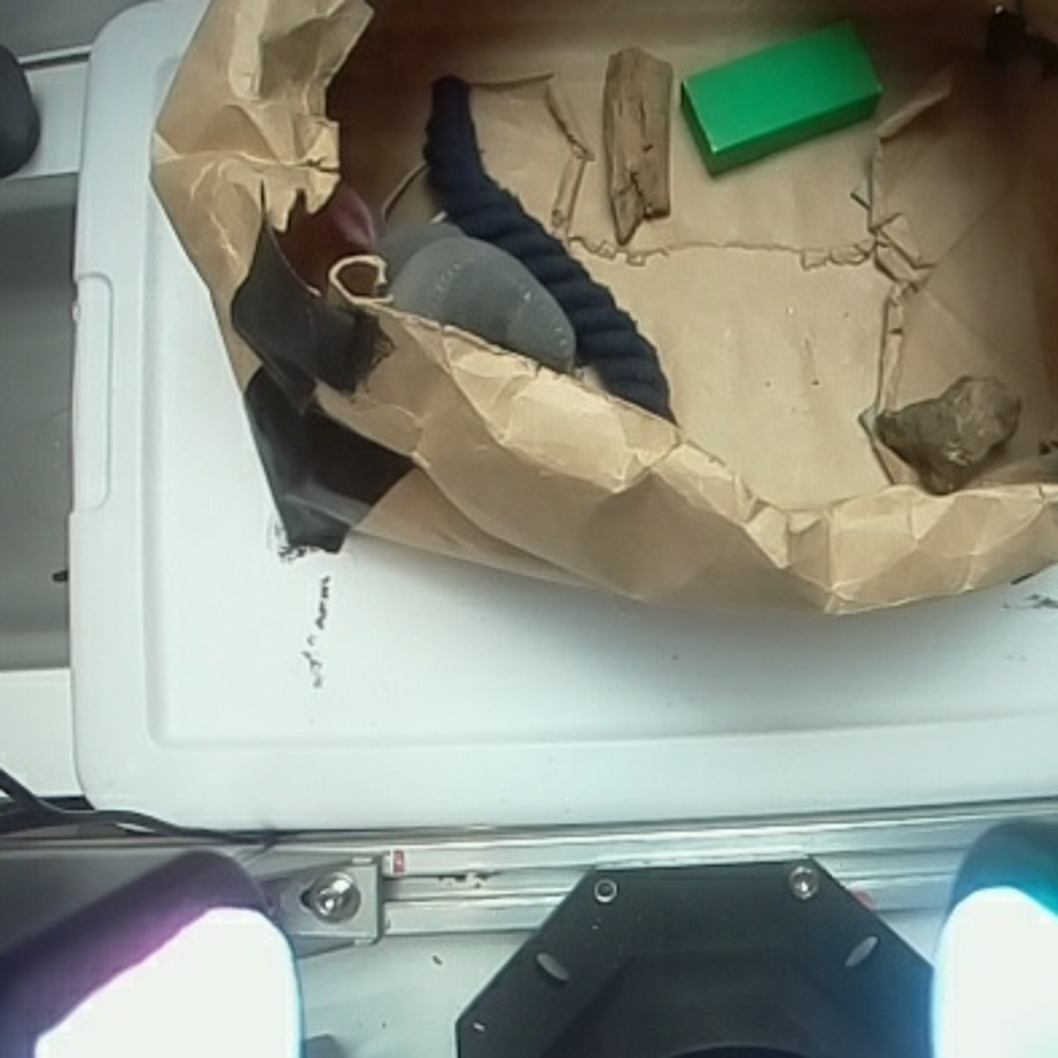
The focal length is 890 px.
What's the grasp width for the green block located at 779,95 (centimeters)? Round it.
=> About 3 cm
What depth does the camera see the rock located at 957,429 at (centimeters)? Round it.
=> About 27 cm
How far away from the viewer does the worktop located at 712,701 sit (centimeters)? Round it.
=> About 29 cm
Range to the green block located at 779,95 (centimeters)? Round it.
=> About 29 cm
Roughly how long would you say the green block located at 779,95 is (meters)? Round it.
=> About 0.07 m
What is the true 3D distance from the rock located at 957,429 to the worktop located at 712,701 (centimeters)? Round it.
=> About 11 cm
